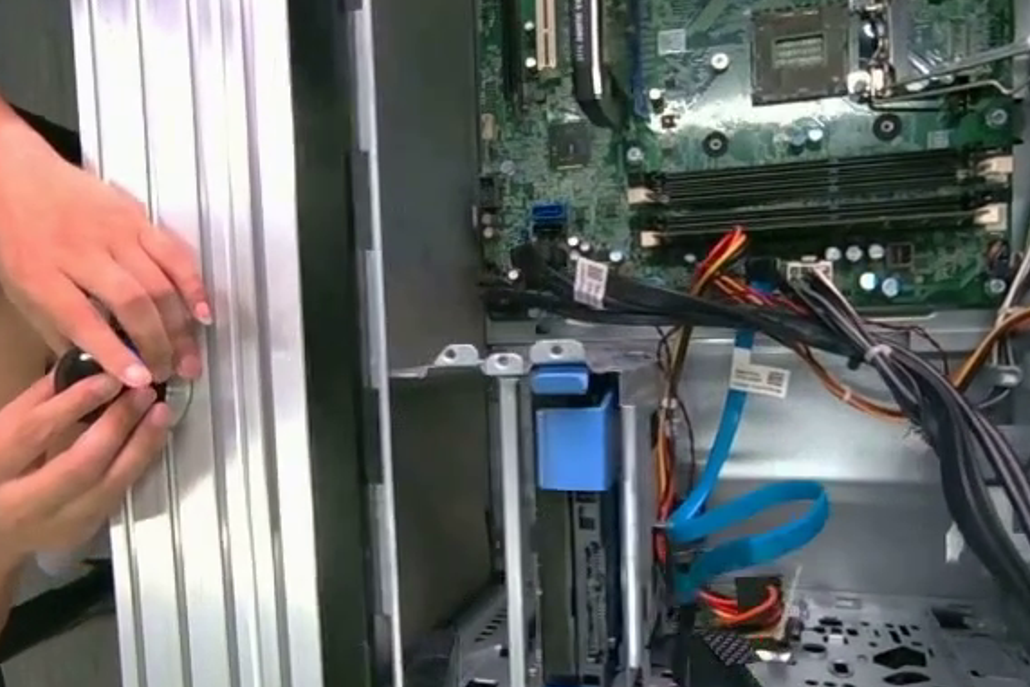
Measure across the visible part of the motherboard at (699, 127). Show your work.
Real size ≈ 24.5 cm
Edges: (480, 127), (1018, 127)
Apparent size = 1018 − 480 = 538 px
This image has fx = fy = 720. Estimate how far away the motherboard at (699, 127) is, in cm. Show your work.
Distance = focal length × real size / apparent size = 720 × 24.5 / 538 = 32.8 cm
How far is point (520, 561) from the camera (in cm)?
23.8
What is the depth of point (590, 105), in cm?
29.8
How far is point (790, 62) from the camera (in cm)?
32.7
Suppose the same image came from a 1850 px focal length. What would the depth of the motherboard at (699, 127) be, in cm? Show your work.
Distance = focal length × real size / apparent size = 1850 × 24.5 / 538 = 84.2 cm
